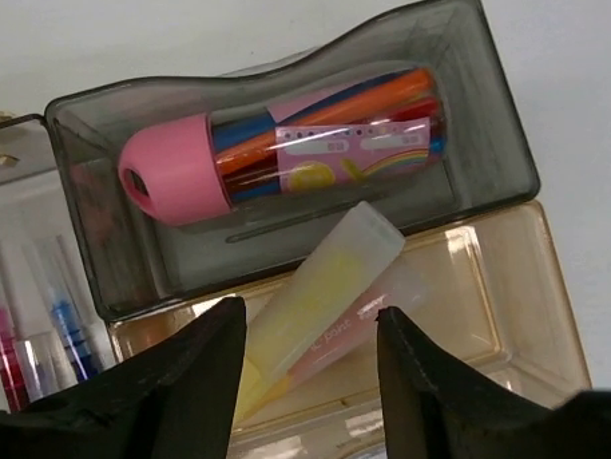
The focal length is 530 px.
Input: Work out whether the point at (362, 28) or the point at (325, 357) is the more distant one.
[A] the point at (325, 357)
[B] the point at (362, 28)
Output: [A] the point at (325, 357)
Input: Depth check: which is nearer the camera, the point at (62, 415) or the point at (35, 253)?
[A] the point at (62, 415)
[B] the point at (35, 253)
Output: [A] the point at (62, 415)
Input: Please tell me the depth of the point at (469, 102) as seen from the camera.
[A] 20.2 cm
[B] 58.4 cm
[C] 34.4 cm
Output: [A] 20.2 cm
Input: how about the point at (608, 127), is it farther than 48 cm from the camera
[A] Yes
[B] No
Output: [B] No
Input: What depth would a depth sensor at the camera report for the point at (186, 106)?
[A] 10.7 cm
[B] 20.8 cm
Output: [B] 20.8 cm
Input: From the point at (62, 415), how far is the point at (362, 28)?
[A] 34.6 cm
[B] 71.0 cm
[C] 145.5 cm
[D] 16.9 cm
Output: [D] 16.9 cm
